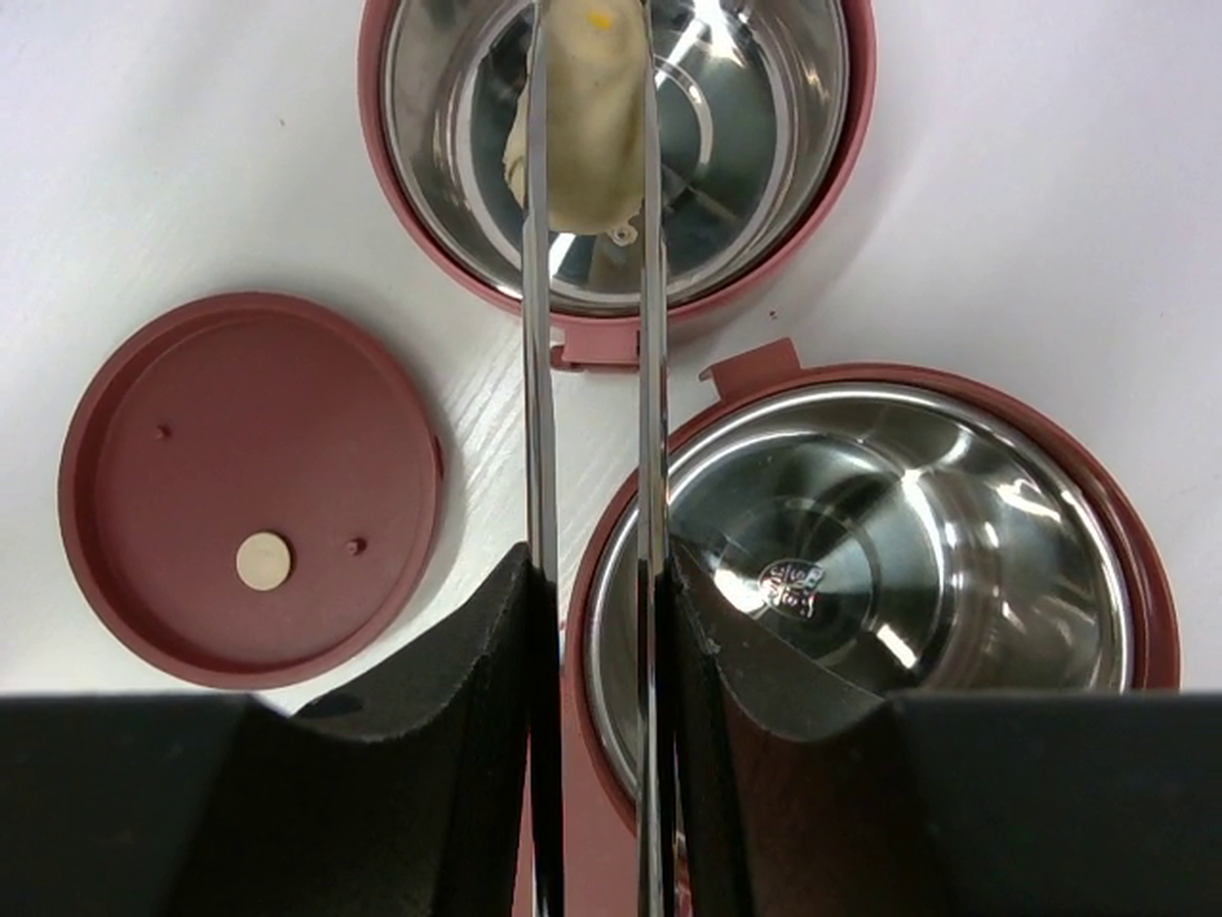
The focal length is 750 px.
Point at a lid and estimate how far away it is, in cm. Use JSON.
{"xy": [252, 467], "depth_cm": 27.7}
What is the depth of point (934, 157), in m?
0.259
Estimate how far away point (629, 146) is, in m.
0.155
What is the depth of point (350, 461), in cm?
27.3
